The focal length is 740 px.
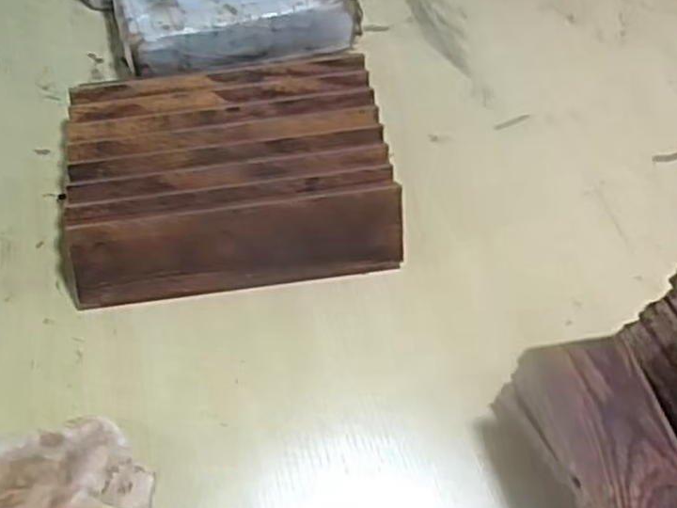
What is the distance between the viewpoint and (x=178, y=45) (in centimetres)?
63.2

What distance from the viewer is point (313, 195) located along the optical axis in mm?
566

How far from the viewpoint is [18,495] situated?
42.7 cm

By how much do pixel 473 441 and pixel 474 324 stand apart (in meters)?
0.091

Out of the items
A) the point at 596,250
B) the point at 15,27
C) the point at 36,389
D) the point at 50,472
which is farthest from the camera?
the point at 15,27

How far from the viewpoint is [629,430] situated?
43.3 cm

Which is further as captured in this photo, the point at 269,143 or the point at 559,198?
the point at 559,198

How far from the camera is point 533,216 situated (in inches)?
24.86

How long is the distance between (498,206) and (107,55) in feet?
1.237

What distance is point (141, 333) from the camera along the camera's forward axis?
20.39 inches

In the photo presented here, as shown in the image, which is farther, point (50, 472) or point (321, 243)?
point (321, 243)

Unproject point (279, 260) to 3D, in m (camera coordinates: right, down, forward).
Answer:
(-0.046, 0.005, 0.563)

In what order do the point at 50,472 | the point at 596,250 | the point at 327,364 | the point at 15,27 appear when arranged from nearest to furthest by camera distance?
the point at 50,472
the point at 327,364
the point at 596,250
the point at 15,27

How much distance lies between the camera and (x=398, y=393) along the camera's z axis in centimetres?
53.9

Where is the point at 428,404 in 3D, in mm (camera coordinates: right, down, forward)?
(60, 106, 537)

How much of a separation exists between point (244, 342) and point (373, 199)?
0.146m

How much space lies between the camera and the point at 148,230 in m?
0.536

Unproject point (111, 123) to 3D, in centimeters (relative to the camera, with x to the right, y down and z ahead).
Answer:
(-17.8, -10.2, 56.0)

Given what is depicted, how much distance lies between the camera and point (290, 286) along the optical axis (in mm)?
567

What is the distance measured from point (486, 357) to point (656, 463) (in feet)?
0.498

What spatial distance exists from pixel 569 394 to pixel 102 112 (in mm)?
388

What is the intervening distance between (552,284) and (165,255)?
293mm

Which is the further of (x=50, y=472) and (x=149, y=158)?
(x=149, y=158)
